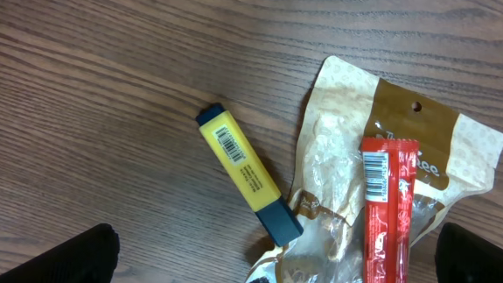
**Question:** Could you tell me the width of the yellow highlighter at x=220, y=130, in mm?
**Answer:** 24

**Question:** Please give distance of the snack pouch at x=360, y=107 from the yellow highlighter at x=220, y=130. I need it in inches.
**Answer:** 4

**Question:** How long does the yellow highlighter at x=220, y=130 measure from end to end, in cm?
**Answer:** 12

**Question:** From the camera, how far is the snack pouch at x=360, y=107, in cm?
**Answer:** 20

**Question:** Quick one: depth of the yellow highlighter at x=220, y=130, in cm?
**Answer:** 20

